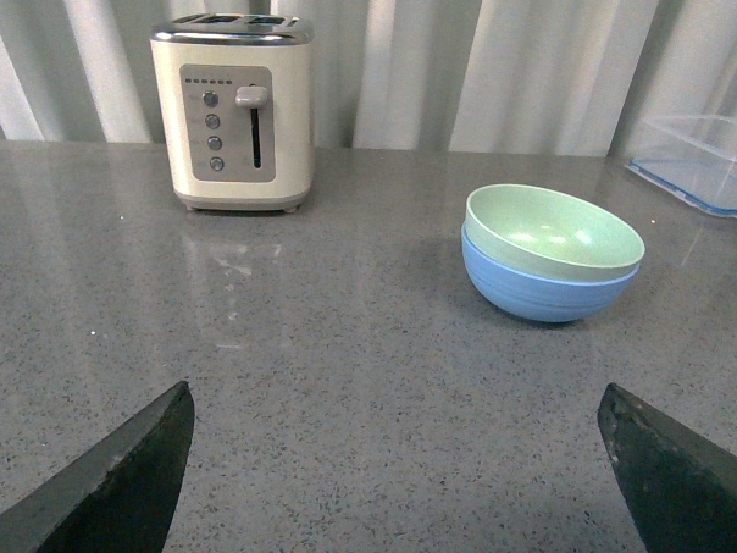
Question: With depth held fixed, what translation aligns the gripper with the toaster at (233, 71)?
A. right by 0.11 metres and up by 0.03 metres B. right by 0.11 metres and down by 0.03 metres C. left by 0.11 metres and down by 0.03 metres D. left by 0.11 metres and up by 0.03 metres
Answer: D. left by 0.11 metres and up by 0.03 metres

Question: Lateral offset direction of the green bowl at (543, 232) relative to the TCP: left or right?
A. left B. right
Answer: B. right

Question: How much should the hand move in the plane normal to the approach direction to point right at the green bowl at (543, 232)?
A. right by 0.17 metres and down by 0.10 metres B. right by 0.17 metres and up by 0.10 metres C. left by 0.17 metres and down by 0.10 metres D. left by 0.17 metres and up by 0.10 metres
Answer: A. right by 0.17 metres and down by 0.10 metres

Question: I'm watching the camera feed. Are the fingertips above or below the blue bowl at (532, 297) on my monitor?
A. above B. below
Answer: B. below

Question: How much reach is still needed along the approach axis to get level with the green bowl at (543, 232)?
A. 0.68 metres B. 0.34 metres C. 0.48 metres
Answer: B. 0.34 metres

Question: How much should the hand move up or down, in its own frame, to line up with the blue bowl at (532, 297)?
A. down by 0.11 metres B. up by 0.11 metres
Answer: A. down by 0.11 metres

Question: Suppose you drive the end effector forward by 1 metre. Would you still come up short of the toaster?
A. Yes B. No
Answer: B. No

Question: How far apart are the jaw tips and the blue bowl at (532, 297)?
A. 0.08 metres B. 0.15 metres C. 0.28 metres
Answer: C. 0.28 metres

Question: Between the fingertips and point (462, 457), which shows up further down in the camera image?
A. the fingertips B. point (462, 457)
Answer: B. point (462, 457)

